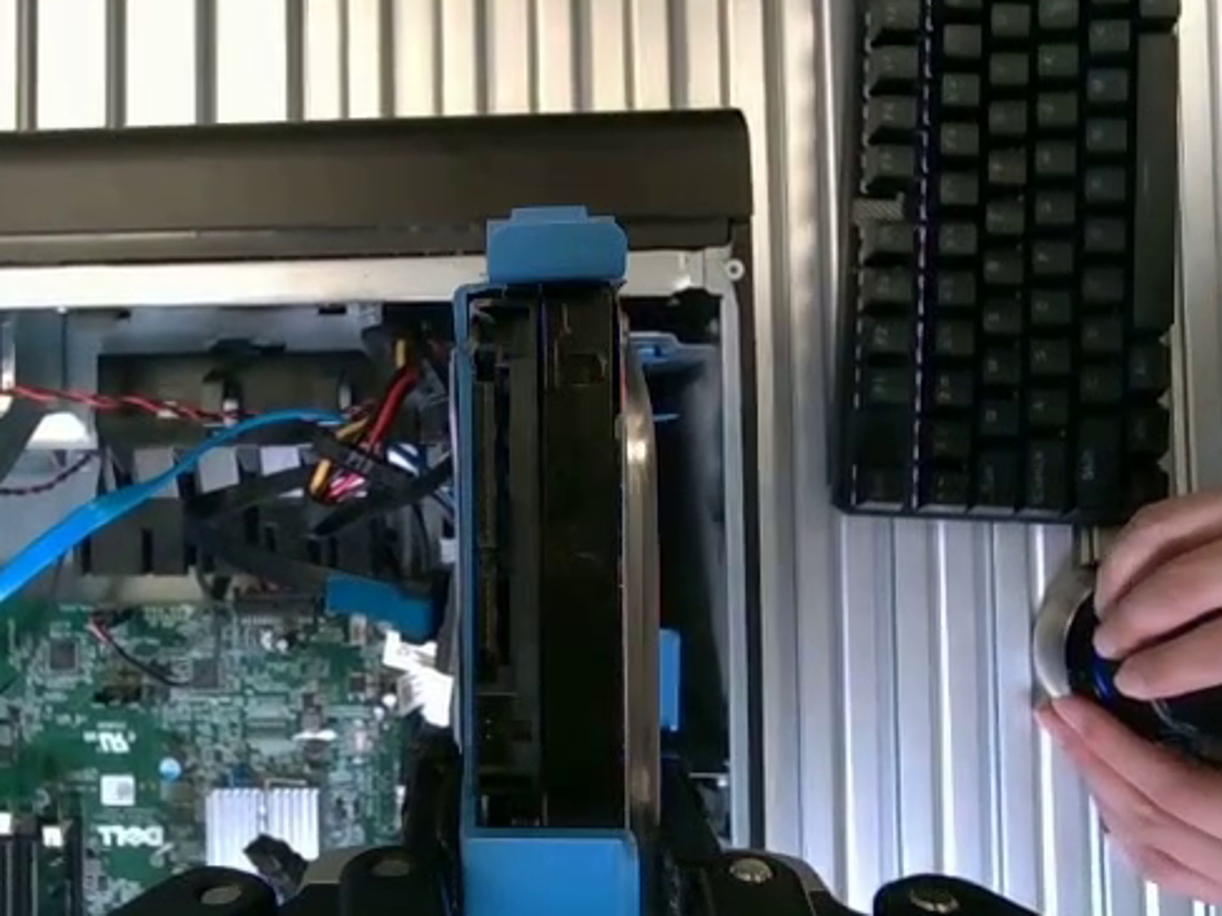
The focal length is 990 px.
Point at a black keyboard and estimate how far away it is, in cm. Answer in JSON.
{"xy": [1012, 214], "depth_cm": 37.5}
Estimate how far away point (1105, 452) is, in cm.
37.3
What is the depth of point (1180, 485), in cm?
40.4
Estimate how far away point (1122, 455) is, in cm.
37.8
